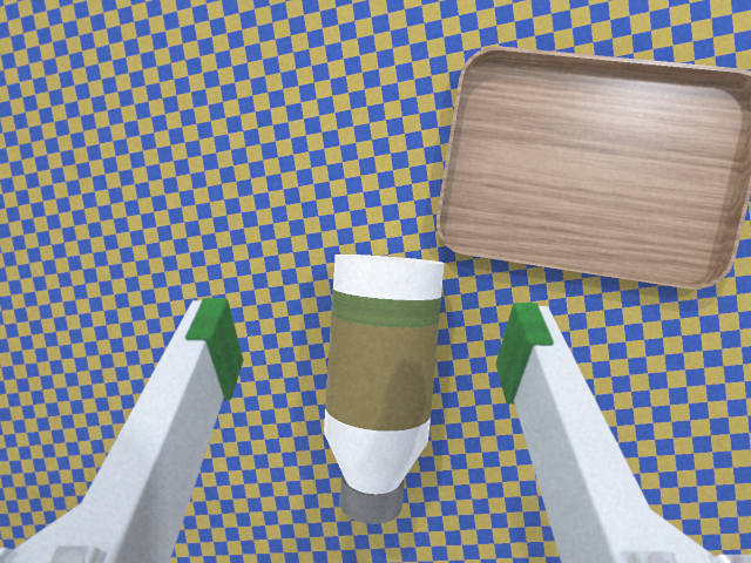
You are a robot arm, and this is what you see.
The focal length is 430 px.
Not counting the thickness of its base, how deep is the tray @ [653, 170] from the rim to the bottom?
1 cm

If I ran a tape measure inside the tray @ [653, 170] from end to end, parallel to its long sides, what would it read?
13 cm

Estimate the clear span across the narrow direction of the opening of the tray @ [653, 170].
9 cm

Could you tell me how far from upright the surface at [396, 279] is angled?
77 deg

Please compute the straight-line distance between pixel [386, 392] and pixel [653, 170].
16 cm

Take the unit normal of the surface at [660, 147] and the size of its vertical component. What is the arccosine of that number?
0 deg

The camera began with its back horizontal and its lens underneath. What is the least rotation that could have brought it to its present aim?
9 deg

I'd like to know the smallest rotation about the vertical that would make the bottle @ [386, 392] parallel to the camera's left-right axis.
86 deg

